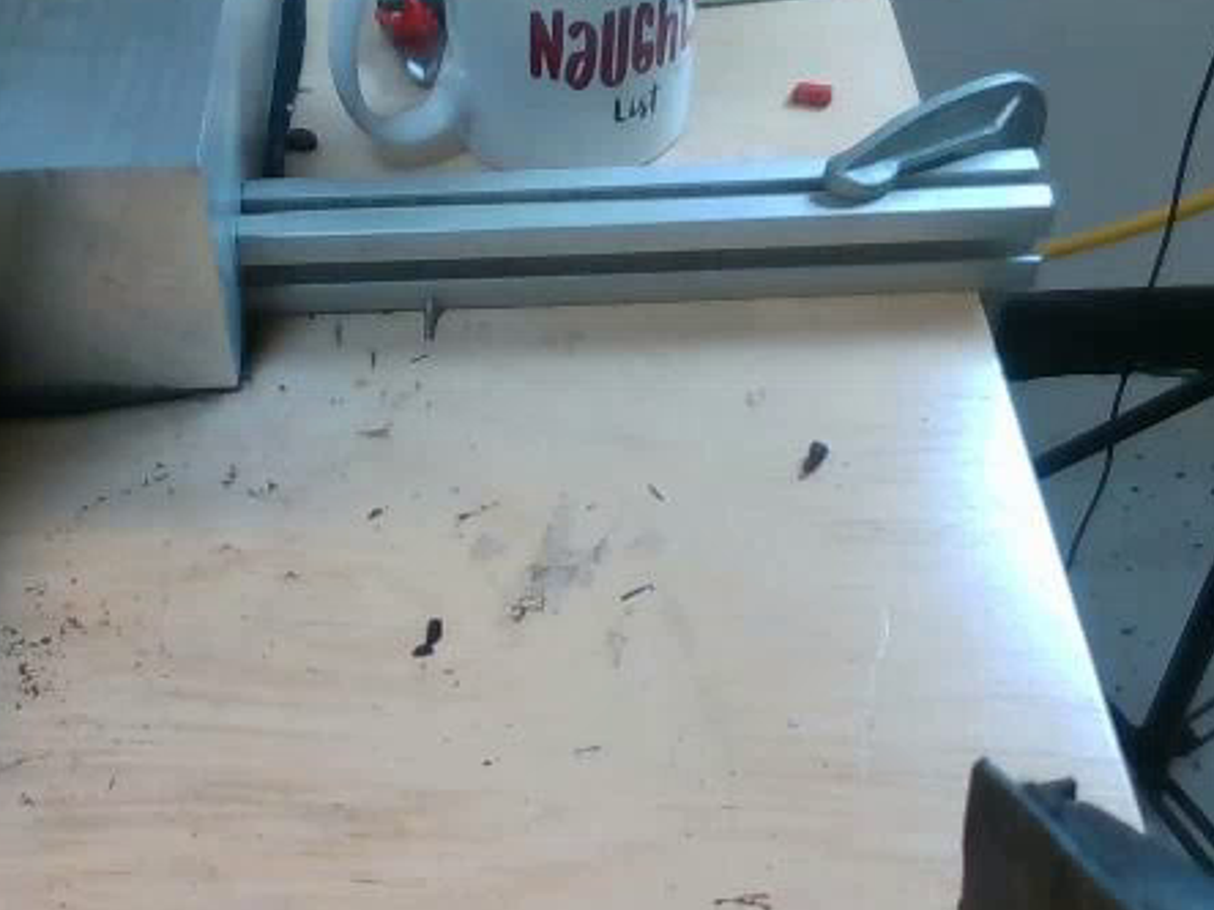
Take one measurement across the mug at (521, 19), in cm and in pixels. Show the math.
True size ~ 11.2 cm
Opposite edges: (332, 19), (693, 19)
Size in the image = 693 - 332 = 361 px
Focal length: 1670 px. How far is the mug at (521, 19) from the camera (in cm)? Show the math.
Distance from the camera = focal length * true size / size in the image = 1670 * 11.2 / 361 = 51.8 cm
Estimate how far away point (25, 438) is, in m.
0.482
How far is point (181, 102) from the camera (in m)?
0.449
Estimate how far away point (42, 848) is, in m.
0.384
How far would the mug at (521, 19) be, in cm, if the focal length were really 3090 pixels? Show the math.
Distance from the camera = focal length * true size / size in the image = 3090 * 11.2 / 361 = 95.9 cm
